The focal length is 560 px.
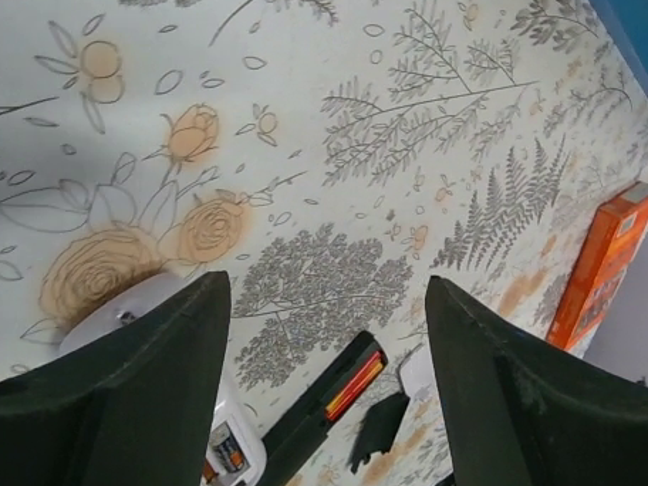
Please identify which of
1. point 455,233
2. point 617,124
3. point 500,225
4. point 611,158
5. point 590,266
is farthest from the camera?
point 590,266

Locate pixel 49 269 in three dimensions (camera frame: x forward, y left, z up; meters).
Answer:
(0.166, 0.082, -0.008)

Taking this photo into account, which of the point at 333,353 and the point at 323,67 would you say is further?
the point at 333,353

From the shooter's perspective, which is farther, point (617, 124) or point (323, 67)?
point (617, 124)

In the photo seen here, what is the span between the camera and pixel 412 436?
18.05 inches

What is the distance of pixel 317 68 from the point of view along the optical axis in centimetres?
20.0

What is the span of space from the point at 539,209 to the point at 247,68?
0.299m

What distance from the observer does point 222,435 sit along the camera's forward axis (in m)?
0.237

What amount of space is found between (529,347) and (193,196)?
12.9cm

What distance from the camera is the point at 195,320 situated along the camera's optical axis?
113mm

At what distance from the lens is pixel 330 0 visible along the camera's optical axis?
7.41 inches

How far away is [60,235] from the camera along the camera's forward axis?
164mm

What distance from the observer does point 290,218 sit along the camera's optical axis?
0.752 feet

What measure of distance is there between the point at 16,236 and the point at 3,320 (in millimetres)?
28

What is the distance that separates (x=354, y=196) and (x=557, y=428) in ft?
0.631

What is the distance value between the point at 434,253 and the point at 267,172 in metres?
0.154

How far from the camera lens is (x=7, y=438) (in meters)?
0.050

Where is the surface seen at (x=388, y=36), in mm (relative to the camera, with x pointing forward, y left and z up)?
(216, -26, 82)

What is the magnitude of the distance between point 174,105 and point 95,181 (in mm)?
32

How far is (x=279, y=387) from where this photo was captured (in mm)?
284

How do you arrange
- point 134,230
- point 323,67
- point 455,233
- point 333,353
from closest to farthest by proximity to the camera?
point 134,230
point 323,67
point 333,353
point 455,233

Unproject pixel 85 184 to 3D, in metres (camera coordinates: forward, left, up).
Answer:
(0.161, 0.069, 0.017)
